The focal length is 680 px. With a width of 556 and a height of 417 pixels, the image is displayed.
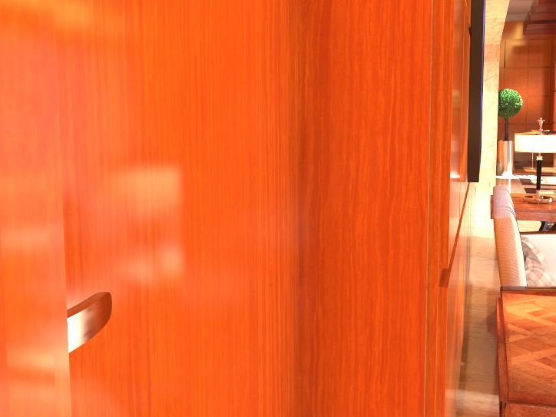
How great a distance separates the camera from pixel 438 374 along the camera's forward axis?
1781 mm

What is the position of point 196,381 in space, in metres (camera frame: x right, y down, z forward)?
(-0.14, 0.29, 1.15)

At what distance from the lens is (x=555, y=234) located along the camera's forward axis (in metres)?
5.00

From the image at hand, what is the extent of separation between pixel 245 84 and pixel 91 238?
598mm

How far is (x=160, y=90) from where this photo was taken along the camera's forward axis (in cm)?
98

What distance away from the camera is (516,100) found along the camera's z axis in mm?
15060

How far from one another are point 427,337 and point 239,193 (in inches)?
27.6

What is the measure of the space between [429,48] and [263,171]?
510 millimetres

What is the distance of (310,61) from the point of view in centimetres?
169

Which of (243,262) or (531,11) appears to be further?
(531,11)

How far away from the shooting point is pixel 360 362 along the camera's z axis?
176 cm

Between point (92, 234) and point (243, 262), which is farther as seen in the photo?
point (243, 262)

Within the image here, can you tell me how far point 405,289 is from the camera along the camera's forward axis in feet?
5.57

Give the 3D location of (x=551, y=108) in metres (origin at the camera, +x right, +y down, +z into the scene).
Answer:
(7.77, -2.84, 19.27)

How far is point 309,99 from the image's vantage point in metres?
1.70

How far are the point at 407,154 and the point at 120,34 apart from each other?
3.08 ft

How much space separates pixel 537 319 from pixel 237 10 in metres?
2.18

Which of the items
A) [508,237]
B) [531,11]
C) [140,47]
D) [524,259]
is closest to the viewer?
[140,47]

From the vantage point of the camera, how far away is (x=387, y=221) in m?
1.69

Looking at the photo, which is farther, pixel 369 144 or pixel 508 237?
pixel 508 237

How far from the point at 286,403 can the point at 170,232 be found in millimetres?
826

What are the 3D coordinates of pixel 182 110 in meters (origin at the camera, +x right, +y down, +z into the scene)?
(-0.15, -0.15, 1.06)

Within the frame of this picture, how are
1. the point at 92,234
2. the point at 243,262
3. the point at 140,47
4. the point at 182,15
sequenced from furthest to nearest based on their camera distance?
the point at 243,262
the point at 182,15
the point at 140,47
the point at 92,234
